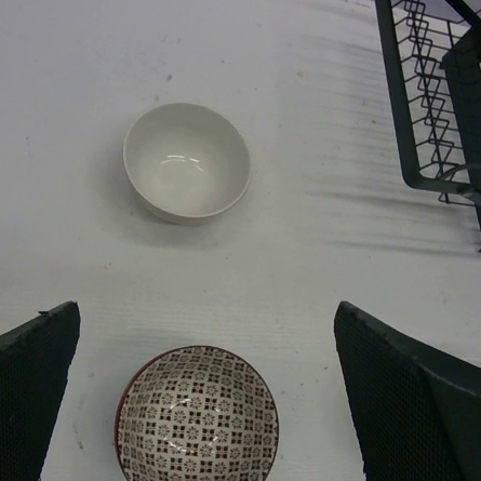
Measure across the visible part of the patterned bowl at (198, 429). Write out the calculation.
Actual size ≈ 11.6 cm
Opposite edges: (115, 431), (278, 431)
Apparent size = 278 - 115 = 163 px
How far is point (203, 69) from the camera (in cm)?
48.1
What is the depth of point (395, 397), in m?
0.097
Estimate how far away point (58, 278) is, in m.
0.374
